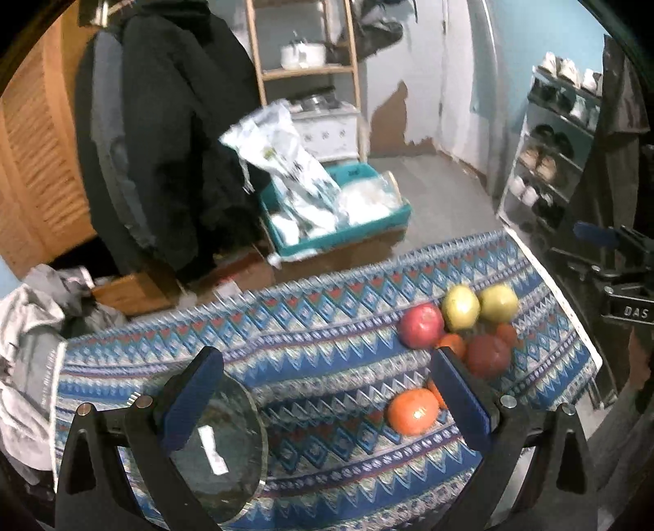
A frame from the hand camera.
the spot at [519, 171] depth (from camera) - 870 mm
the spot at [250, 316] depth (from camera) - 392 mm
the spot at [170, 342] depth (from camera) - 369 mm
the spot at [379, 110] depth (from camera) - 1370 mm
the spot at [319, 379] depth (from camera) - 322 mm
the spot at [178, 172] depth (from camera) - 440 mm
the spot at [345, 433] depth (from camera) - 271 mm
